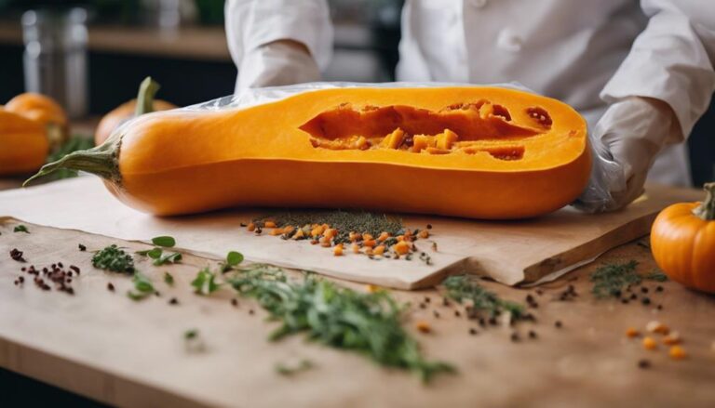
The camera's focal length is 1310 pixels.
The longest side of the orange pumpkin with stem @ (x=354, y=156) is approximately 39 cm.
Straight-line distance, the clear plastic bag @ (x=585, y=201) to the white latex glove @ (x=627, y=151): 5 cm.
